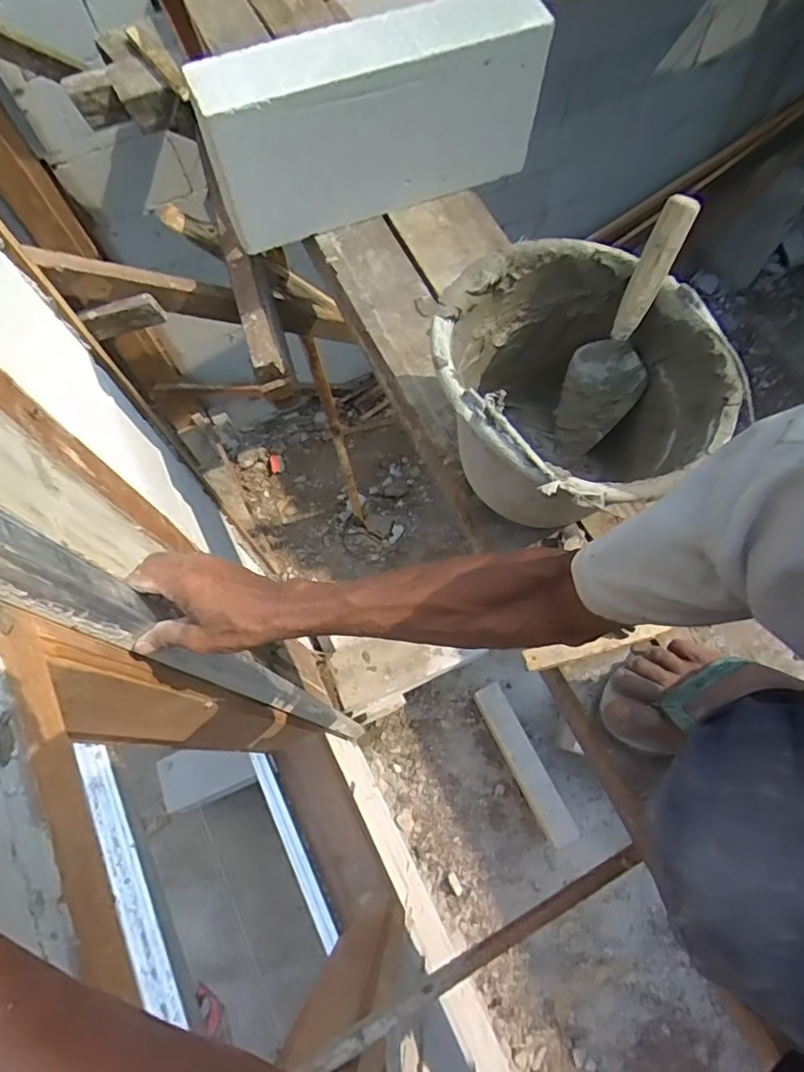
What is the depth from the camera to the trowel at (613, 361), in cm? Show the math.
Opposite edges: (694, 198), (562, 465)
True size across the line of sight ≈ 31.6 cm
Size in the image = √((694 - 562)² + (465 - 198)²) = 298 px
Focal length ≈ 570 px
Depth = focal length × true size / size in the image = 570 × 31.6 / 298 = 60.4 cm
